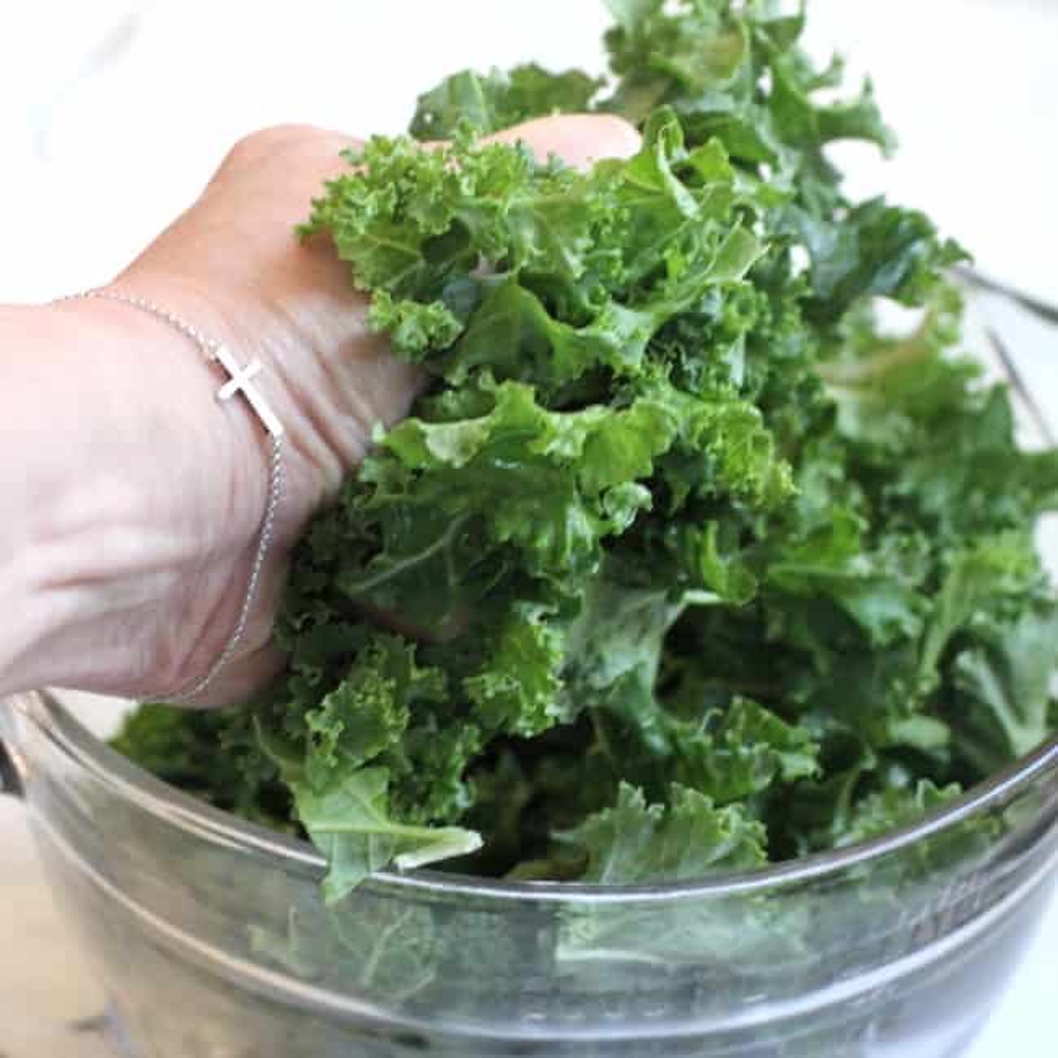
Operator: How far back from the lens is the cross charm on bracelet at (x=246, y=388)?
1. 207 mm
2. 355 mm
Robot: 2
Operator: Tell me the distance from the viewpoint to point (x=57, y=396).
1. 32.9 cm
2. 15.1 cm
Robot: 1
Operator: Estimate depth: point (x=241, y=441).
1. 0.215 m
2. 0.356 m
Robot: 2
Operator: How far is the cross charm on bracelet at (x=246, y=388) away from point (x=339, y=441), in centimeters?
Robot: 1.9 cm
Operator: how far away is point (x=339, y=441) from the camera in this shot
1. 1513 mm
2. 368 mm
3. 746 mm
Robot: 2
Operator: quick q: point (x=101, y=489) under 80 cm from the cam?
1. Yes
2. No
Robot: 1
